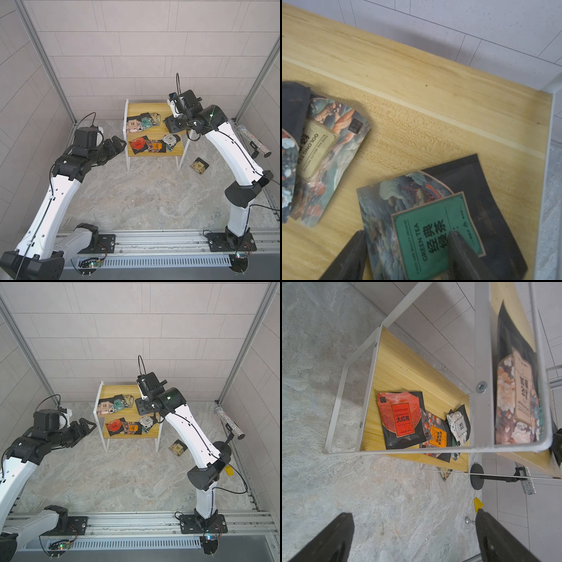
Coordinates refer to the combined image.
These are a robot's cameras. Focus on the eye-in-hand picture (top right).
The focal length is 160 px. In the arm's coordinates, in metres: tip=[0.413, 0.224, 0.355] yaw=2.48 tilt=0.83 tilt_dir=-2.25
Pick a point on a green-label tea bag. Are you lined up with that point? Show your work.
Green-label tea bag: at (432, 218)
Where the gripper would land if lowered straight down: (407, 238)
Offset right in the picture ≈ 0.015 m
Offset up in the picture ≈ 0.012 m
Picture right, in the arm's axes = (cos(yaw), sin(yaw)) = (cos(2.48), sin(2.48)) = (-0.789, 0.614)
Picture up, in the arm's axes = (-sin(yaw), cos(yaw)) = (-0.614, -0.789)
Move = offset right * picture right + offset up * picture up = 0.015 * (-0.789, 0.614) + 0.012 * (-0.614, -0.789) = (-0.019, 0.000) m
Goal = tip + move = (0.413, 0.224) + (-0.019, 0.000) = (0.394, 0.224) m
Length of the move = sqrt((-0.019)^2 + 0.000^2) = 0.019 m
Lined up (within 0.02 m)? 0.019 < 0.02, so yes
